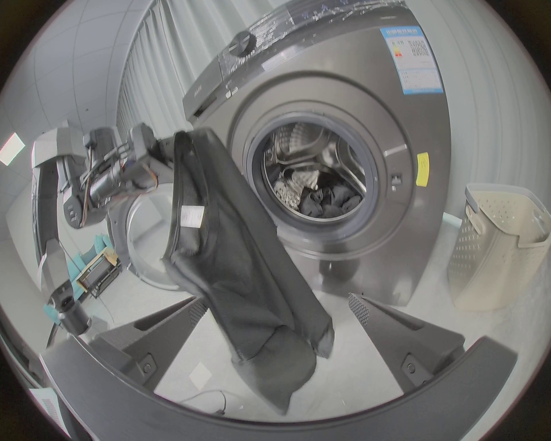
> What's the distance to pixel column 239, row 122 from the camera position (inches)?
Roughly 12.4 in.
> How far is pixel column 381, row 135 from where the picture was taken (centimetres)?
Around 19.0 cm.
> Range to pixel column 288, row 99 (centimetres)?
Somewhere near 23.1 cm.
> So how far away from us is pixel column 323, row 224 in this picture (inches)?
It's roughly 17.2 in from the lens.
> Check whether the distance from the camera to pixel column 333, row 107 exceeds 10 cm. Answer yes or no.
yes
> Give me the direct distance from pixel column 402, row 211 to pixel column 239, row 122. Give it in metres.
Close to 0.403 m.
